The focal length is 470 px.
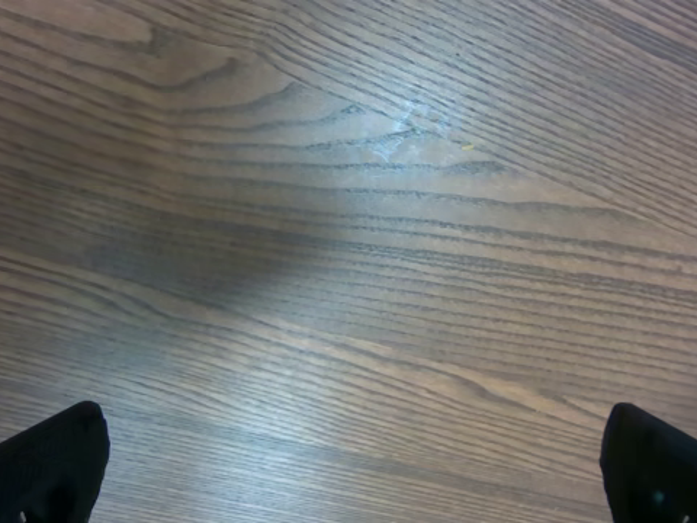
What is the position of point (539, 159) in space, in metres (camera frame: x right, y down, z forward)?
(0.105, -0.056, 0.260)

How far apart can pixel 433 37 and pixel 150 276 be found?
18.8 cm

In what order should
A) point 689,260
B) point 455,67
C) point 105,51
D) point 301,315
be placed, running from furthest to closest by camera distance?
1. point 689,260
2. point 301,315
3. point 455,67
4. point 105,51

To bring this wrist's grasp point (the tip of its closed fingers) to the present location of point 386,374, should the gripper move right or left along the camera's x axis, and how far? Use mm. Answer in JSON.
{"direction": "right", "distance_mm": 24}

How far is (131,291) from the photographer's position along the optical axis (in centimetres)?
24.5

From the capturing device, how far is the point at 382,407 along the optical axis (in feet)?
0.94

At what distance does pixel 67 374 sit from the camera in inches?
9.90

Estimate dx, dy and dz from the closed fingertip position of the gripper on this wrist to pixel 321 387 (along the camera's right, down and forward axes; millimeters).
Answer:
(-15, 40, 182)

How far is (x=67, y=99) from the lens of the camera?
217 millimetres

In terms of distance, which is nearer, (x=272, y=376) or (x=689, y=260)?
(x=272, y=376)

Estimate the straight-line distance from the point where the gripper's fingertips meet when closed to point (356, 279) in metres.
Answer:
0.17

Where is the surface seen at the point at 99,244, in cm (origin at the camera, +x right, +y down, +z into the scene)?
(-12.5, -0.8, 23.6)

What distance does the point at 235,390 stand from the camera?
26.9 centimetres

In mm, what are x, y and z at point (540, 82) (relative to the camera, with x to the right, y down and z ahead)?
(102, -95, 249)

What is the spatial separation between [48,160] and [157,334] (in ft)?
0.33

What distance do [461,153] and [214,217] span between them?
0.13 metres

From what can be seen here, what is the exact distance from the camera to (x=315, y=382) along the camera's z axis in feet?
0.90

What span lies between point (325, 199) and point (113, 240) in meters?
0.11

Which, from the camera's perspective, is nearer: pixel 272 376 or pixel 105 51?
pixel 105 51

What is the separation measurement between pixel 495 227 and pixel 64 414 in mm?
231

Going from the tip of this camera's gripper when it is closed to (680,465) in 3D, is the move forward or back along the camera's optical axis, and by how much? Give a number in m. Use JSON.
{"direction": "back", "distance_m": 0.028}

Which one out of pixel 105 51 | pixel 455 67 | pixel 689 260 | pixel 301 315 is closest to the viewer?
pixel 105 51

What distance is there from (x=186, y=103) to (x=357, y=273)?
0.12 meters

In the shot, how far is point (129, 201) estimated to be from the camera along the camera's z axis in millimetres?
233

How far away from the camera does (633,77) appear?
0.839 ft

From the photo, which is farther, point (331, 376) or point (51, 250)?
point (331, 376)

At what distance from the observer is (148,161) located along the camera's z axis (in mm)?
229
